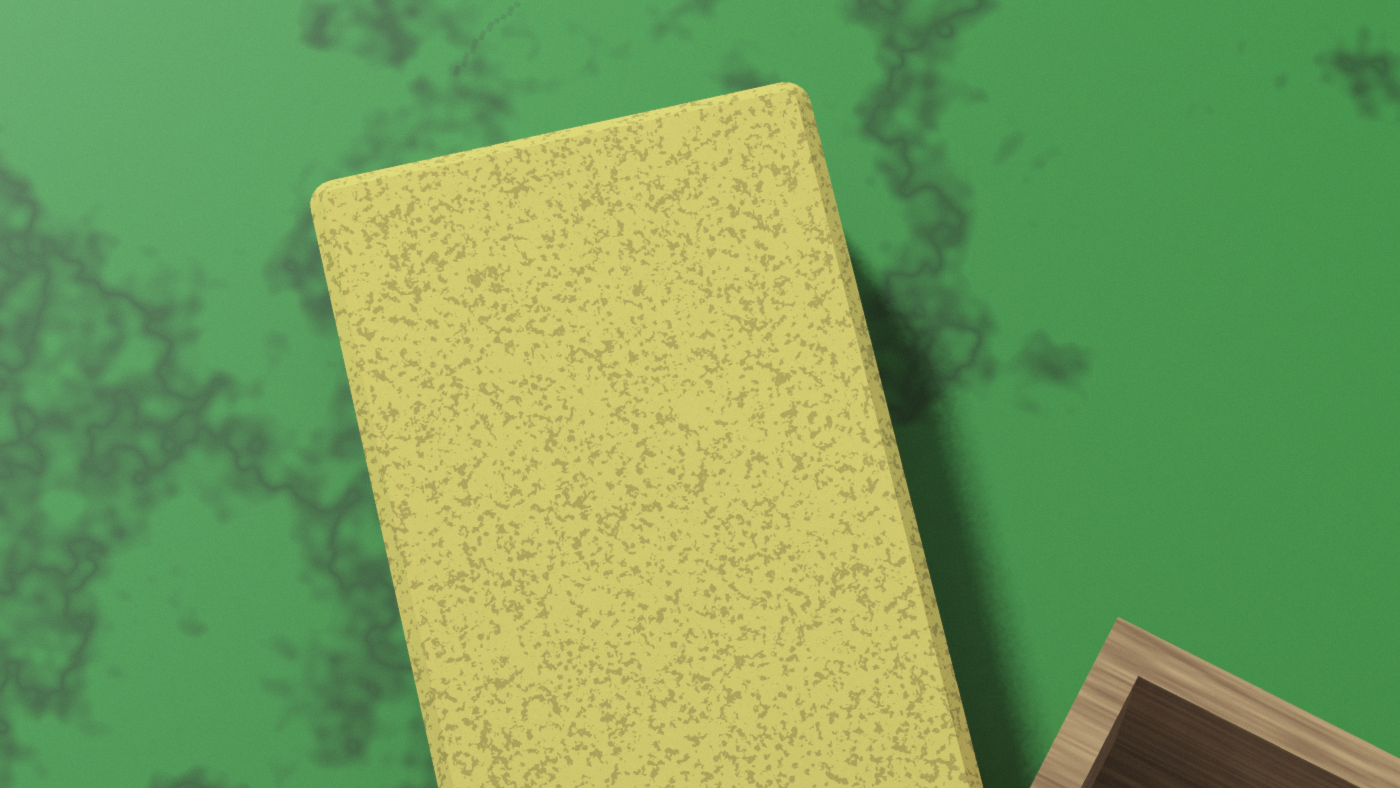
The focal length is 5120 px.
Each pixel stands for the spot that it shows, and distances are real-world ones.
distance point column 611, row 645 and point column 528, row 163
69 mm
Where along the depth axis is point column 1066, row 402, counting from the camera?
729 mm
Where along the depth axis is point column 685, row 571, counting from the camera?
682 mm
How much distance separates the camera from point column 611, row 645?
679 mm
For the log: distance between point column 827, row 539 and point column 691, row 714?
30 mm
Please report the distance between the lens and point column 528, row 163.
698 mm
what depth is point column 691, row 714 at
676 mm
